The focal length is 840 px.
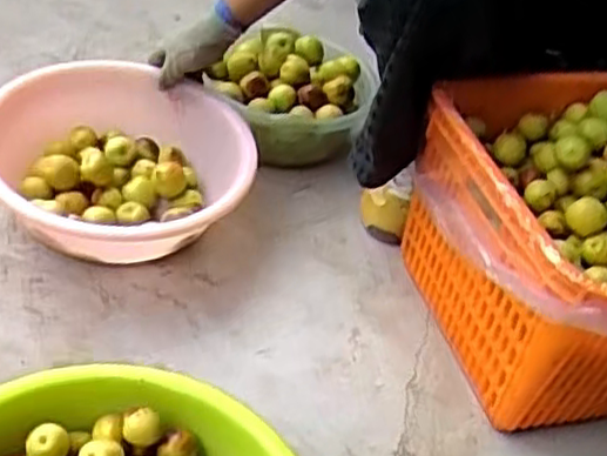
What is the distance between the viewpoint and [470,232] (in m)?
0.941

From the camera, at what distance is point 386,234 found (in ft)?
3.874

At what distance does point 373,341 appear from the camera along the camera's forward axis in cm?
104.2

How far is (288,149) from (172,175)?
0.721 feet

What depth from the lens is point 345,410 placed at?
3.099 ft

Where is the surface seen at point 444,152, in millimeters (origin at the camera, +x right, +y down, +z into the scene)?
(167, -90, 1000)

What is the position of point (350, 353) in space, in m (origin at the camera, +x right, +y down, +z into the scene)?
(0.057, 0.151, 1.016)

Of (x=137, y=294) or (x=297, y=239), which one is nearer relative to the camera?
(x=137, y=294)

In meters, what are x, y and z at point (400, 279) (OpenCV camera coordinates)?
(0.130, 0.068, 1.127)

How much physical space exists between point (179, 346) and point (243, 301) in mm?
118

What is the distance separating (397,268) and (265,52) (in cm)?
43.5

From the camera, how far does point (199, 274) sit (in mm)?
1070

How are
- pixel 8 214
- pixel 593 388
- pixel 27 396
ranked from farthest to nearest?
1. pixel 8 214
2. pixel 593 388
3. pixel 27 396

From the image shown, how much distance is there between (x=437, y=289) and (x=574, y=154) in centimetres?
23.4

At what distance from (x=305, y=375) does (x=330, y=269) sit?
190mm

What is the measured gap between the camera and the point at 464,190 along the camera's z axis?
959 millimetres

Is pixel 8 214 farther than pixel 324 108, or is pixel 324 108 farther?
pixel 324 108

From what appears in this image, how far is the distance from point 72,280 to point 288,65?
0.480 metres

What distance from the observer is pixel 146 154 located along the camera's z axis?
3.915 ft

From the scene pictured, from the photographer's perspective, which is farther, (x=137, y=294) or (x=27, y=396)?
(x=137, y=294)

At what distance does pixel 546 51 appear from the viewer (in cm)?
115.9

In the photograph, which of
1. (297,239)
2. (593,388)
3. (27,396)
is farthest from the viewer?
(297,239)

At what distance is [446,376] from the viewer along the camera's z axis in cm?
101.4
